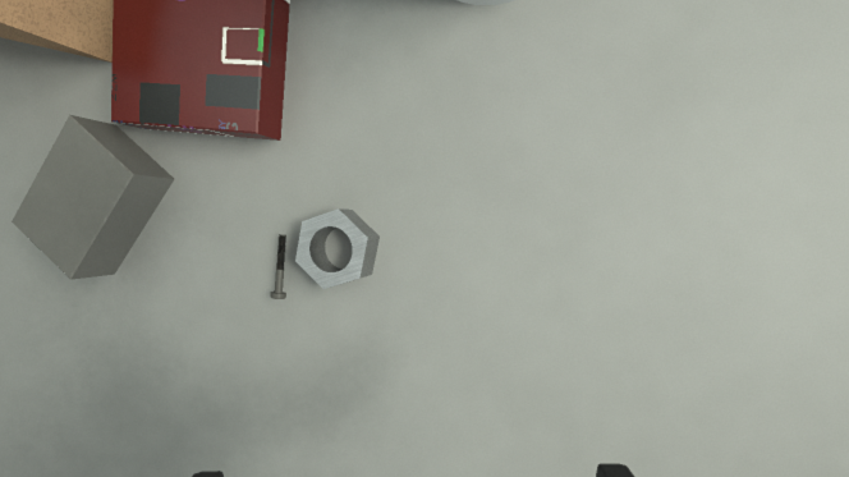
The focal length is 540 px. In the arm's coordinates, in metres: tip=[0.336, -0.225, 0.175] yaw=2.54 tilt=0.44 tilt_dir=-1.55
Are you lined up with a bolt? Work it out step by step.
Bolt: pixel (280, 270)
Where the gripper would land: (488, 340)
Error right in the image ≈ -0.101 m
Error up in the image ≈ 0.032 m
Image right, in the arm's axes = (cos(yaw), sin(yaw)) = (cos(2.54), sin(2.54)) = (-0.824, 0.566)
Image up, in the arm's axes = (-sin(yaw), cos(yaw)) = (-0.566, -0.824)
Move = error right × image right + error up × image up = -0.101 × (-0.824, 0.566) + 0.032 × (-0.566, -0.824) = (0.065, -0.084) m
New position = tip + move = (0.336, -0.225) + (0.065, -0.084) = (0.401, -0.309) m
Distance to move = √(0.065² + (-0.084)²) = 0.106 m
Lined up (within 0.02 m)? 0.106 ≥ 0.02, so no
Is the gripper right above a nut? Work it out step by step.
Nut: pixel (317, 252)
Where the gripper would land: (488, 340)
Error right in the image ≈ -0.079 m
Error up in the image ≈ 0.041 m
Image right, in the arm's axes = (cos(yaw), sin(yaw)) = (cos(2.54), sin(2.54)) = (-0.824, 0.566)
Image up, in the arm's axes = (-sin(yaw), cos(yaw)) = (-0.566, -0.824)
Move = error right × image right + error up × image up = -0.079 × (-0.824, 0.566) + 0.041 × (-0.566, -0.824) = (0.042, -0.078) m
New position = tip + move = (0.336, -0.225) + (0.042, -0.078) = (0.378, -0.303) m
Distance to move = √(0.042² + (-0.078)²) = 0.089 m
Lined up (within 0.02 m)? 0.089 ≥ 0.02, so no
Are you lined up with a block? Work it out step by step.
Block: pixel (91, 198)
Where the gripper would land: (488, 340)
Error right in the image ≈ -0.185 m
Error up in the image ≈ 0.067 m
Image right, in the arm's axes = (cos(yaw), sin(yaw)) = (cos(2.54), sin(2.54)) = (-0.824, 0.566)
Image up, in the arm's axes = (-sin(yaw), cos(yaw)) = (-0.566, -0.824)
Move = error right × image right + error up × image up = -0.185 × (-0.824, 0.566) + 0.067 × (-0.566, -0.824) = (0.115, -0.160) m
New position = tip + move = (0.336, -0.225) + (0.115, -0.160) = (0.451, -0.385) m
Distance to move = √(0.115² + (-0.160)²) = 0.197 m
Lined up (within 0.02 m)? 0.197 ≥ 0.02, so no
